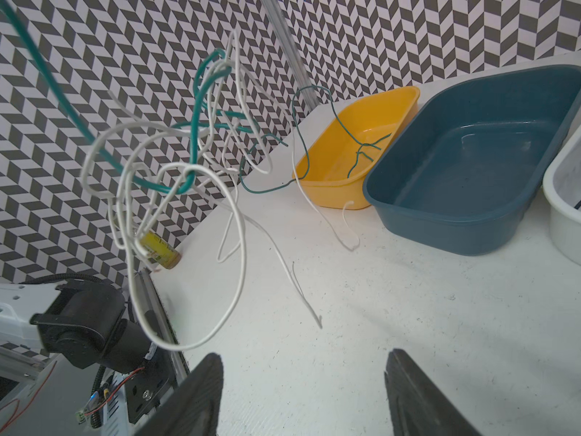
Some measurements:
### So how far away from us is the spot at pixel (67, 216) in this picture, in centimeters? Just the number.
56.8

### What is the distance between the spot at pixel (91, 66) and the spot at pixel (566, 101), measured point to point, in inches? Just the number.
32.6

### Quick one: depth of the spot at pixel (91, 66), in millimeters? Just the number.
555

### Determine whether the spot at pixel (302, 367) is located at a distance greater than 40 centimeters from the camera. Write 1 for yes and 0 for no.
0

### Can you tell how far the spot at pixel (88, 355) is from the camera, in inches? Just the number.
12.4

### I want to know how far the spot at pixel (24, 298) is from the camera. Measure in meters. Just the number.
0.303

